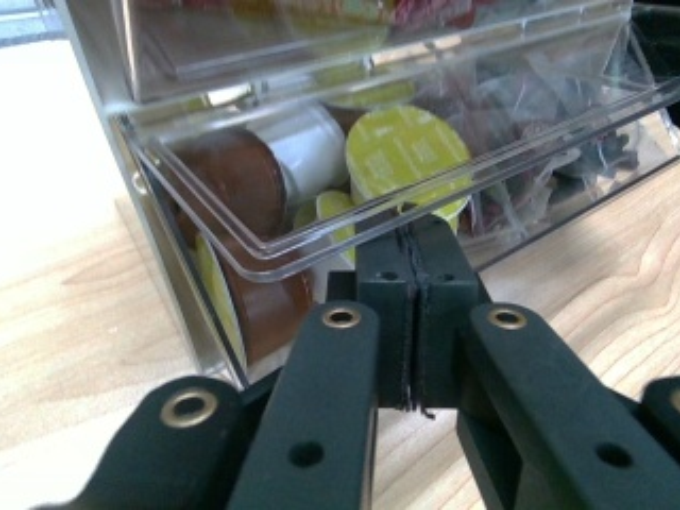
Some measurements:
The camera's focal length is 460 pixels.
checking depth order, point (627, 166) or point (557, 345) nearer the camera? Point (557, 345)
Distance of point (11, 406) from the lens, in centimetres? Round it. 20 centimeters
Depth estimate for point (194, 311), please. In centimetres, please. Round it. 19 centimeters
Measure how far point (627, 166) and point (455, 362) are from each other. In centimetres, please. Round it. 22 centimeters
